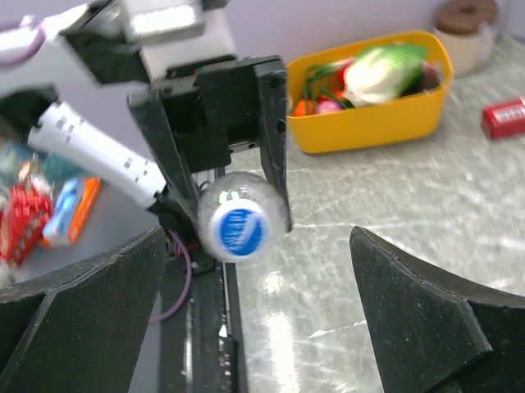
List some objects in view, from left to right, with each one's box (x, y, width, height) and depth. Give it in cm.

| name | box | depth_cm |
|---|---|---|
| red snack bag | [0, 184, 52, 81] | 72.3 |
| yellow plastic bin | [287, 31, 167, 123] | 56.5 |
| toy cabbage | [344, 43, 83, 64] | 52.6 |
| jar with brown lid | [433, 0, 66, 75] | 61.9 |
| red box | [481, 97, 44, 42] | 54.3 |

